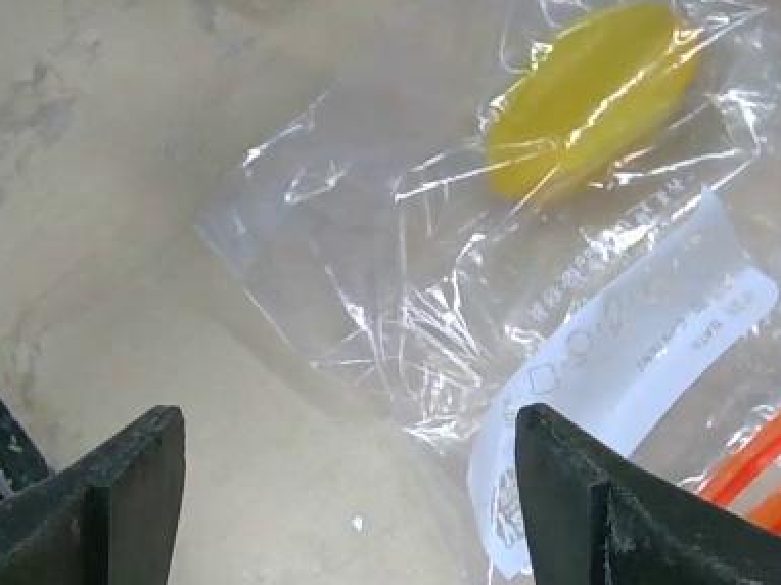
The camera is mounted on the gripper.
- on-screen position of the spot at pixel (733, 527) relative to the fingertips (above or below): below
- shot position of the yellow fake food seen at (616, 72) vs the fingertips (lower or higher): higher
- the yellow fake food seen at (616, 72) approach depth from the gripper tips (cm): 19.3
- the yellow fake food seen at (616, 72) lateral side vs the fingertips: right
